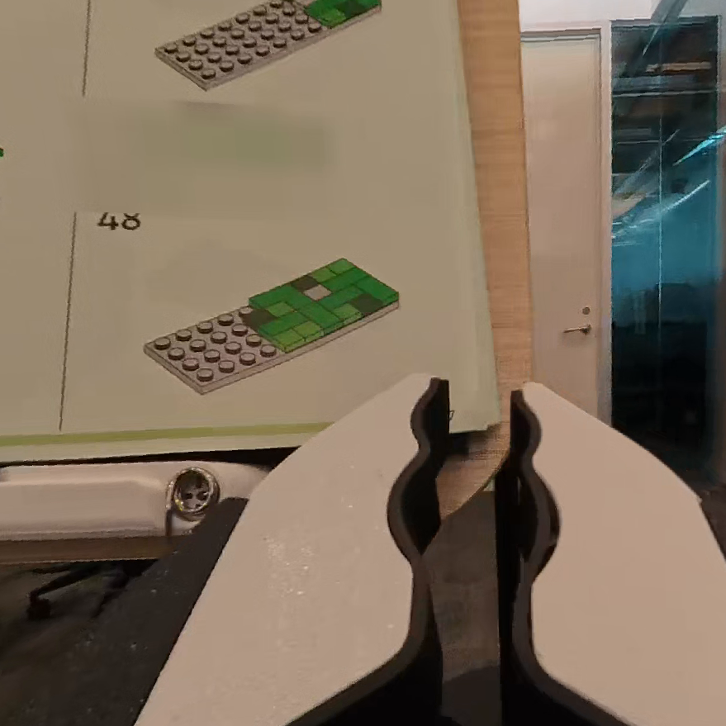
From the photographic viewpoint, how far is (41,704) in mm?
70

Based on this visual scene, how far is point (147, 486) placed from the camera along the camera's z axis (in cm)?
14.9

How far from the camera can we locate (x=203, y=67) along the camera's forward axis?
0.631 ft

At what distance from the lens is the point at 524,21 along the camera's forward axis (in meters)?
3.434

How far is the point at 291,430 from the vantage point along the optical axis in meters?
0.159

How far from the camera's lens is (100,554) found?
16.3cm

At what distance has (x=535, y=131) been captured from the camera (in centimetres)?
351.5

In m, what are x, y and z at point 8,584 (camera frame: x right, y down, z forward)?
(-1.277, 0.848, 2.654)

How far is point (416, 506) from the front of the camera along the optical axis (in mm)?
97

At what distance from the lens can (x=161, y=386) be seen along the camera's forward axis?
0.542 ft
